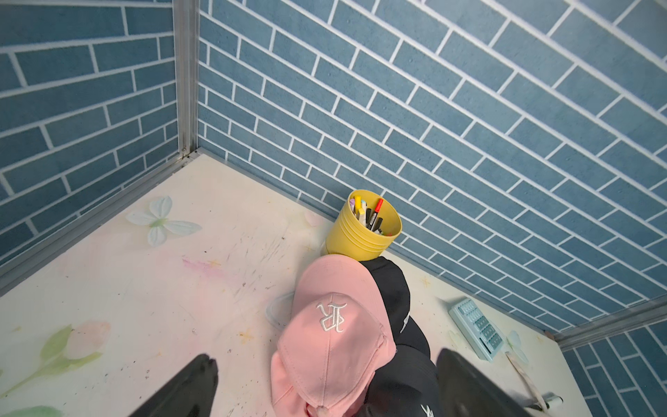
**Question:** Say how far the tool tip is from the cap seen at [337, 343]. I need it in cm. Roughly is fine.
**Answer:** 23 centimetres

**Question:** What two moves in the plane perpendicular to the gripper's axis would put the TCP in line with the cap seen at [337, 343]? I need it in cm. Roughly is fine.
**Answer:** 1 centimetre to the right, then 18 centimetres down

